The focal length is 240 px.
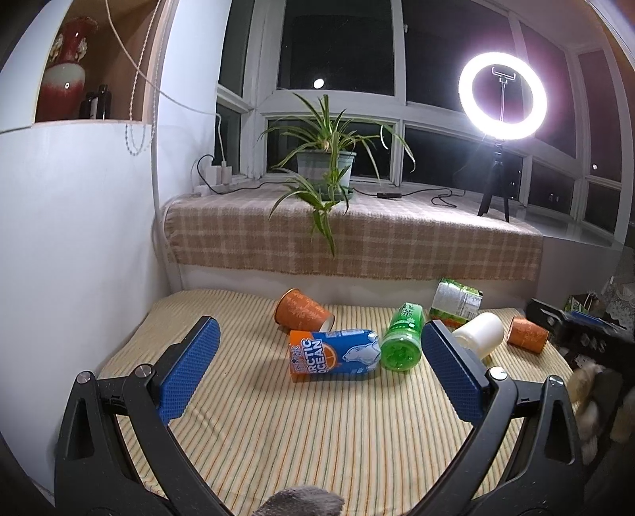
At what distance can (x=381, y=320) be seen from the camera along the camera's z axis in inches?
17.68

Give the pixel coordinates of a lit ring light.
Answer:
(501,97)

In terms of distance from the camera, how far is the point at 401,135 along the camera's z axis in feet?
3.41

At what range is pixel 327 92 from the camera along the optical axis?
3.253 feet

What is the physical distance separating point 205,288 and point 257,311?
15.8 cm

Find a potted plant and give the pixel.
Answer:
[325, 170]

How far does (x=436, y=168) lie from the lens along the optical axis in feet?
3.68

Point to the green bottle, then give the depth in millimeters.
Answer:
(403, 337), 309 millimeters

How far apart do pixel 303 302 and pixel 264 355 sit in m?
0.11

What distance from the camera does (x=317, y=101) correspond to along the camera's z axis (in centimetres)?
101.2

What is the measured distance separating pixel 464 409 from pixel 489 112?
69.1cm

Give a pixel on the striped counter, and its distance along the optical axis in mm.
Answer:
[317, 428], 234 mm

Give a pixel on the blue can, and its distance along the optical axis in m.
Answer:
[335,355], 0.296 m

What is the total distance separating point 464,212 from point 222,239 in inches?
22.48

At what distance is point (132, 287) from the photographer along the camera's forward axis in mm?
393

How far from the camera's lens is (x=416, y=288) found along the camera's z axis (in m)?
0.49

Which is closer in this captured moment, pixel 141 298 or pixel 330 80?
pixel 141 298

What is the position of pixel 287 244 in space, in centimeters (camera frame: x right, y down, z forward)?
(-5.9, -1.3, 47.1)

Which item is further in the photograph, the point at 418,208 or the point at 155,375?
the point at 418,208

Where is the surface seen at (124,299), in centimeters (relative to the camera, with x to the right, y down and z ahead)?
(-38.4, 9.5, 36.7)

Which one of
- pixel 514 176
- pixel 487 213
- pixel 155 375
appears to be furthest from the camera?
pixel 514 176

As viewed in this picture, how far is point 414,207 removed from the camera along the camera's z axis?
53.7 cm
